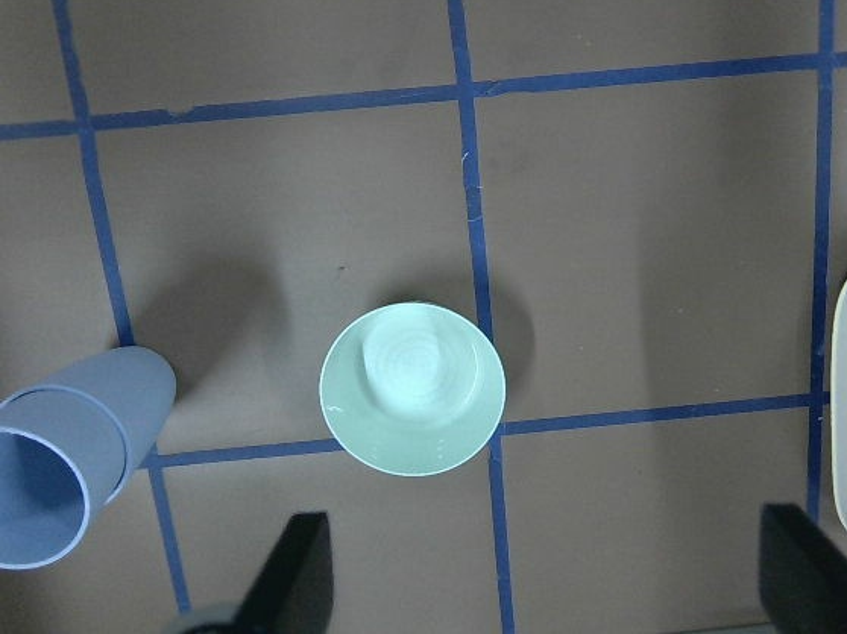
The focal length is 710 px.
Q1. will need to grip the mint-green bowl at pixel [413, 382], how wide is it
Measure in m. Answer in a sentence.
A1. Edge to edge, the mint-green bowl at pixel [413, 382] spans 0.12 m.

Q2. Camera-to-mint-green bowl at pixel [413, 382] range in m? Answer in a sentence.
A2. The mint-green bowl at pixel [413, 382] lies at roughly 0.49 m from the camera.

